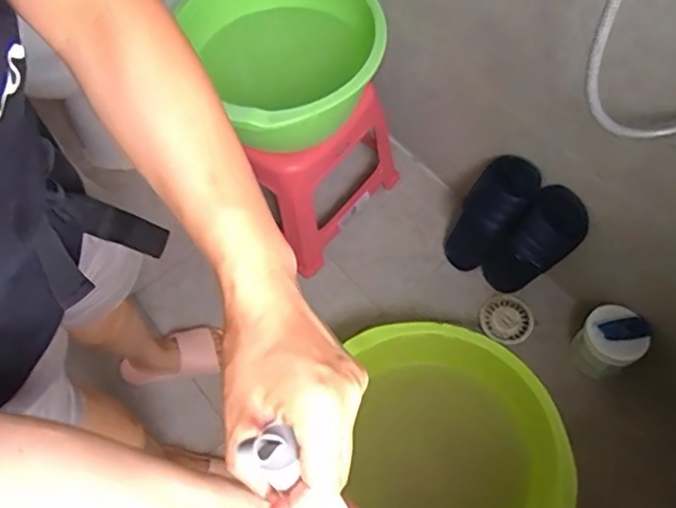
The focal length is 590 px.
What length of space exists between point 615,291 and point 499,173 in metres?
0.314

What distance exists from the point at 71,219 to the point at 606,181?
2.758 ft

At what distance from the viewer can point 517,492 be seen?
3.226 feet

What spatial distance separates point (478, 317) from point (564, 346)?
0.183 metres

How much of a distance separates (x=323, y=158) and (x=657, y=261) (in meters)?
0.619

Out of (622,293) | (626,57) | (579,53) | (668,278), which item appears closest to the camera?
(626,57)

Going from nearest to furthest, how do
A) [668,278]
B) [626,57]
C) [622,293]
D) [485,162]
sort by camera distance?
[626,57] → [668,278] → [622,293] → [485,162]

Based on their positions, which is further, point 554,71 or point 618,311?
point 618,311

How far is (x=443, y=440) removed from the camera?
3.510ft

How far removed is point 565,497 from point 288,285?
0.819 m

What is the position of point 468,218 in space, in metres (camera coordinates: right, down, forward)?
(0.279, -0.077, 1.259)

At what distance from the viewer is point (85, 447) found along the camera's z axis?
35.0cm

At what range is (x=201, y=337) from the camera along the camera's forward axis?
1.226 m

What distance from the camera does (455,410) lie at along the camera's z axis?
1077 mm

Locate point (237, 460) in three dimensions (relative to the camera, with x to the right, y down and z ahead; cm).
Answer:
(-5.2, 10.7, 30.6)

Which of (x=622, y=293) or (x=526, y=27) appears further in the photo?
(x=622, y=293)

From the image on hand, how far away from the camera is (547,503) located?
95.3 centimetres

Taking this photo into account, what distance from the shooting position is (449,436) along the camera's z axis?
106.7 cm

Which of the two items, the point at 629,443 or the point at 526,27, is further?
the point at 629,443

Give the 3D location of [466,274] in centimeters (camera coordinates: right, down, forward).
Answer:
(28.9, 4.5, 131.5)

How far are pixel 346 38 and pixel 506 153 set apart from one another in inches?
15.17

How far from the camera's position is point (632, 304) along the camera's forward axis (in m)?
1.098

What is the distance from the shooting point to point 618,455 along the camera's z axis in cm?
111.4
